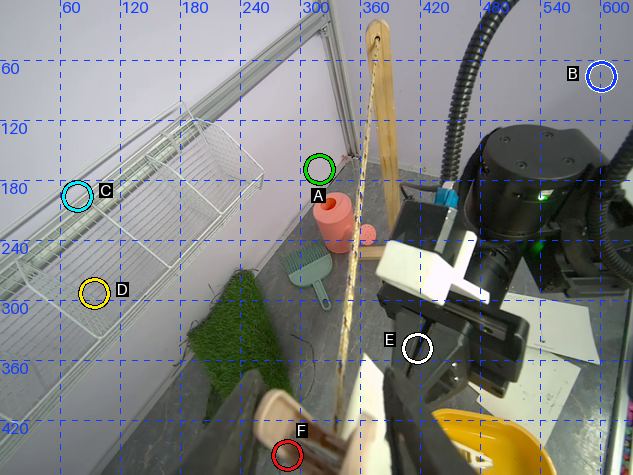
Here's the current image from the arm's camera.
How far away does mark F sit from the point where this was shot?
Approximately 0.078 m.
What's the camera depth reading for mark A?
Mark A sits about 0.837 m away.
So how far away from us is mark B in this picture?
About 0.459 m.
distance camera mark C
Looks like 0.411 m.
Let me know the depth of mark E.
About 0.194 m from the camera.
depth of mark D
About 0.473 m from the camera.
